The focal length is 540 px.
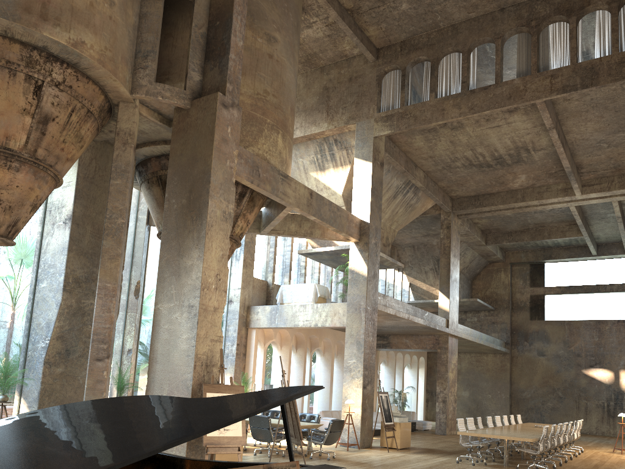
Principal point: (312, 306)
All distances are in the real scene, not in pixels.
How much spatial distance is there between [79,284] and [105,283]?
213 centimetres

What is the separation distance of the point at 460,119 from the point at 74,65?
10684 mm

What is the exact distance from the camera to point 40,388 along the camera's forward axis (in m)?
10.4

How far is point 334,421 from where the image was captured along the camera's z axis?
11741 mm

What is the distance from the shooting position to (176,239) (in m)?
9.19

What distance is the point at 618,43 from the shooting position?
40.2ft

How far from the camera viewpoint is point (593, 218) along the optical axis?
23.0 m

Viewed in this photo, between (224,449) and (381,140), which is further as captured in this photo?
(381,140)

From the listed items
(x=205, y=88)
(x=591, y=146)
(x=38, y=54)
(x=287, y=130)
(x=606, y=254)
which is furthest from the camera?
(x=606, y=254)

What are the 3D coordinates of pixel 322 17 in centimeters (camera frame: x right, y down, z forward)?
(28, -793, 1468)

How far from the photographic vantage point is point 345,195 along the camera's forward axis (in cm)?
1776

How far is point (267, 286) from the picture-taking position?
61.4 feet

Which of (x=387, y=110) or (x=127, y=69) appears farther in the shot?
(x=387, y=110)

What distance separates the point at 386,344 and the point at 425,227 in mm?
5688

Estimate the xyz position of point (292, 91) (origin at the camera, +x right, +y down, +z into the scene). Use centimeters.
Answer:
(-48, -519, 1294)

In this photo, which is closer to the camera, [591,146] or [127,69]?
[127,69]

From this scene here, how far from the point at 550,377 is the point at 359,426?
17.0 m

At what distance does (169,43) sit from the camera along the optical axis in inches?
452

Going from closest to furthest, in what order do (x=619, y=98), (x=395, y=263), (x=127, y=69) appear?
1. (x=127, y=69)
2. (x=619, y=98)
3. (x=395, y=263)

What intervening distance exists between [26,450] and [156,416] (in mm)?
450

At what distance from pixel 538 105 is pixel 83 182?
1085 centimetres

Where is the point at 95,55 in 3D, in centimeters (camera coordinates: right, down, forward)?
(-335, -389, 828)

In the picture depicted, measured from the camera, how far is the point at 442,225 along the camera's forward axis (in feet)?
71.3
